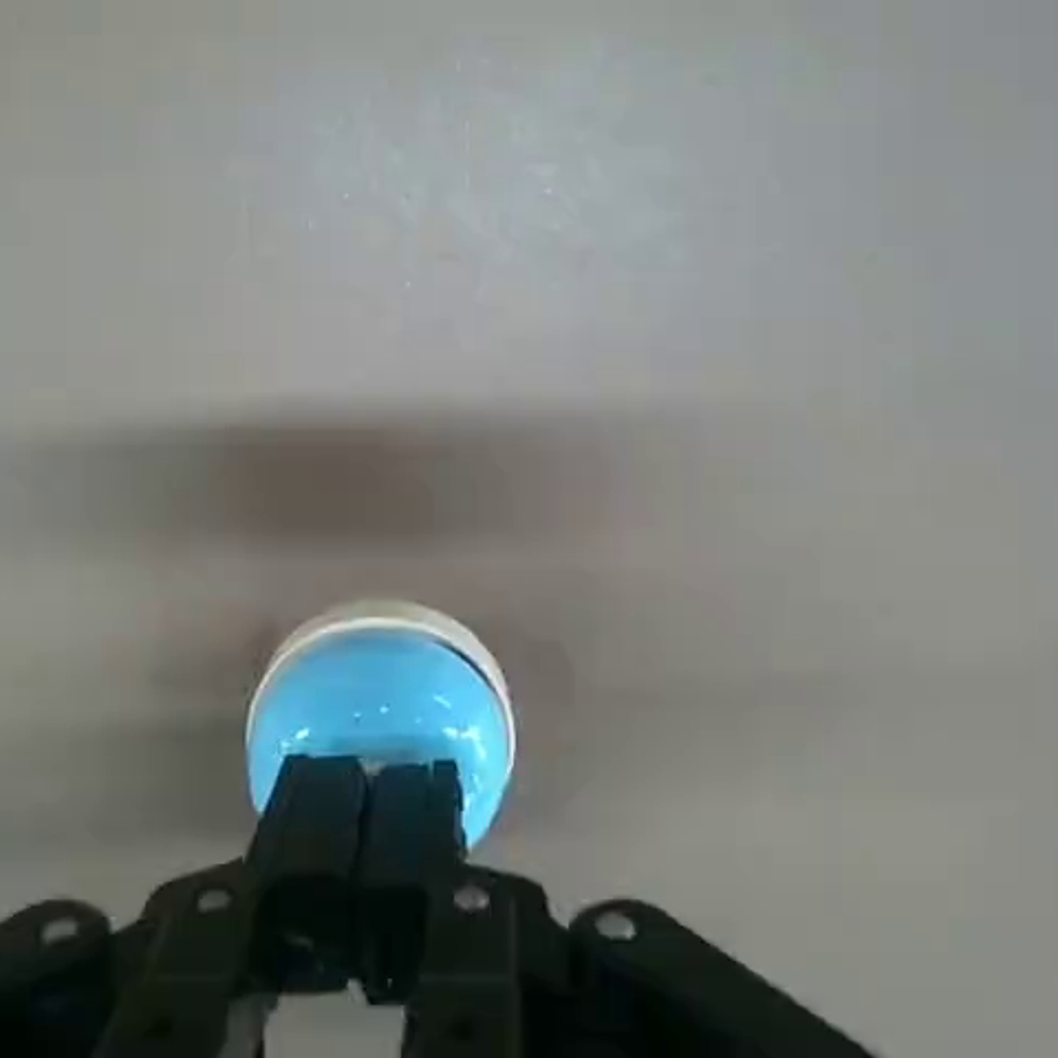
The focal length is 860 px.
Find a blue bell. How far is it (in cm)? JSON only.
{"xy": [378, 710], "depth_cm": 17.6}
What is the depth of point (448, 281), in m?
0.185
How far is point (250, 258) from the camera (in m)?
0.183
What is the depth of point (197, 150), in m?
0.178
